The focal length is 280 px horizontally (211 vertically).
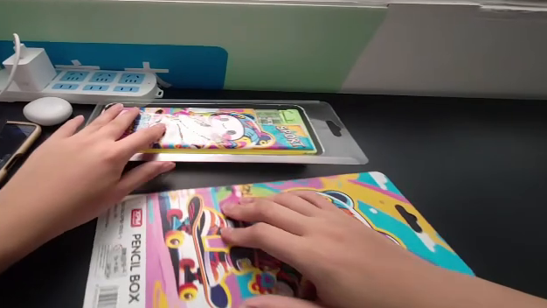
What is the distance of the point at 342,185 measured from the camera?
332mm

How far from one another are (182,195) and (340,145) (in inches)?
6.80

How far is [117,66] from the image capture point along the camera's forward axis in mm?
343

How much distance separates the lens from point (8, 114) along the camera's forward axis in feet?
1.016

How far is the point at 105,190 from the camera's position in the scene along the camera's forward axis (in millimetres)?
204

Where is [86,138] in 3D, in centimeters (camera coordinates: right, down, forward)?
(-16.1, -1.1, 21.7)

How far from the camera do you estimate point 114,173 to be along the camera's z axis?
21.2 centimetres

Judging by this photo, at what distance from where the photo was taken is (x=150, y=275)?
23.4cm

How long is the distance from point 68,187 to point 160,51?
0.276 metres

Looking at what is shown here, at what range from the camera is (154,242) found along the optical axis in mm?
248

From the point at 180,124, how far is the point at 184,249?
0.479ft

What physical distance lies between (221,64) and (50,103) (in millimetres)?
243

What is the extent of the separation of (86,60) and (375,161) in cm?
48.2

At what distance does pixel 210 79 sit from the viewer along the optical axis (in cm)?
40.5

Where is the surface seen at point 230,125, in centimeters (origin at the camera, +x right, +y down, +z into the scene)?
(-4.5, -3.9, 30.7)

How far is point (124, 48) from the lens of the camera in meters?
0.321

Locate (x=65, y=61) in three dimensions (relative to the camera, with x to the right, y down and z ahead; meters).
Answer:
(-0.295, -0.165, 0.314)
